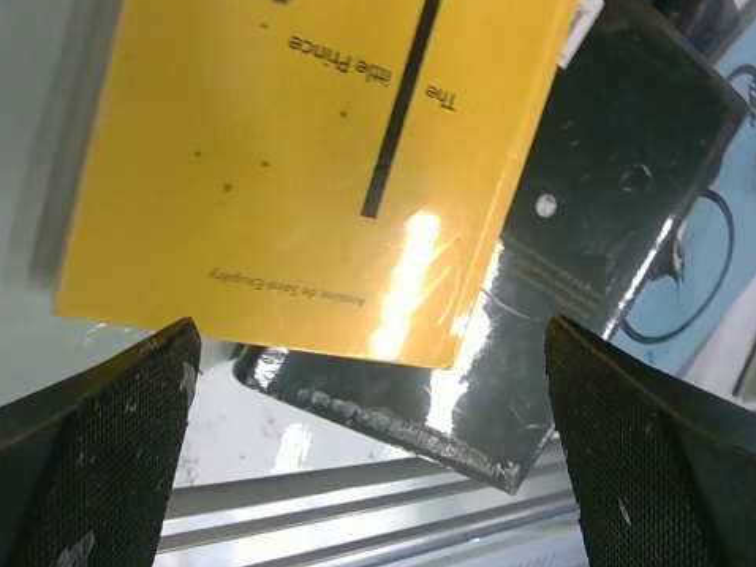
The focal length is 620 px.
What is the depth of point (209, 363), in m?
0.257
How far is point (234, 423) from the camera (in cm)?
28.8
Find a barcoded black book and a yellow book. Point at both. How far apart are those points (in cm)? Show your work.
Barcoded black book: at (612, 178), depth ~ 27.3 cm
Yellow book: at (342, 27), depth ~ 19.7 cm
Offset in the image plane ~ 12.2 cm
Depth offset = 27.3 - 19.7 = 7.6 cm
Straight-line distance = sqrt(offset in the image plane**2 + depth offset**2) = sqrt(12.2**2 + 7.6**2) = 14.4 cm
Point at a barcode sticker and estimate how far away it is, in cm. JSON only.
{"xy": [589, 10], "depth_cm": 24.7}
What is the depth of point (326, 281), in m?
0.218
